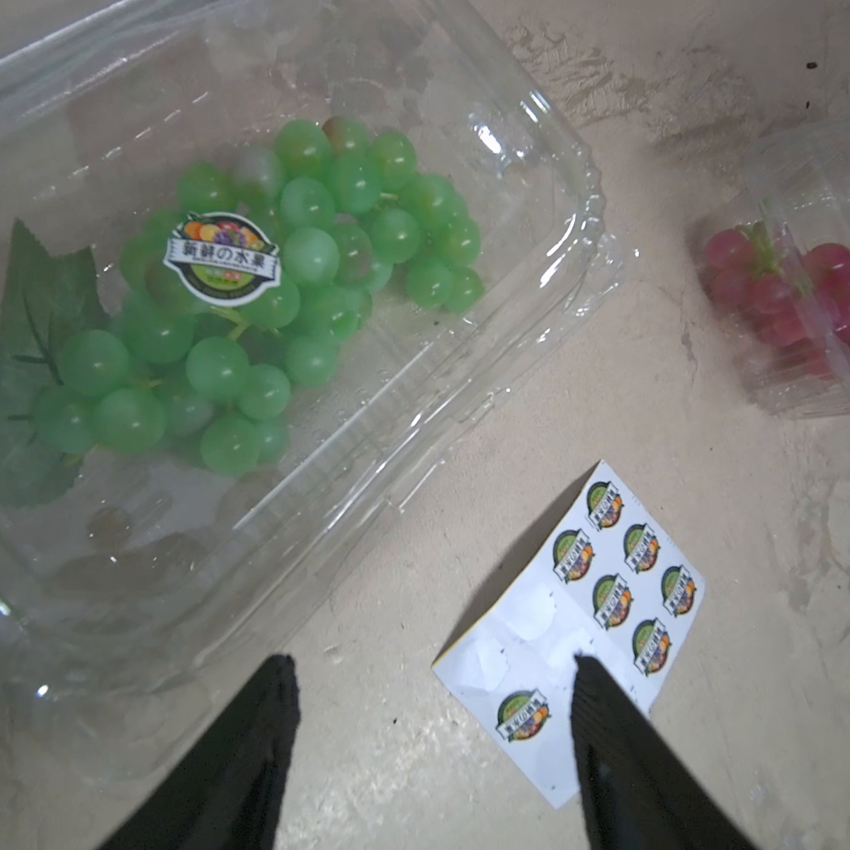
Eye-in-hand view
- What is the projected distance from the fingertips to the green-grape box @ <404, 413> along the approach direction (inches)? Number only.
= 4.6
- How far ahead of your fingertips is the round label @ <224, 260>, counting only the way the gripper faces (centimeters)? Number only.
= 5.3
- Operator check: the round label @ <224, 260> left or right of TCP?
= left
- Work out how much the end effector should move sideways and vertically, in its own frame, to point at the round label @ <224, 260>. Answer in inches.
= 2.0 to the left, then 2.6 up
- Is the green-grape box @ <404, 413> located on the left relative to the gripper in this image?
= Yep.
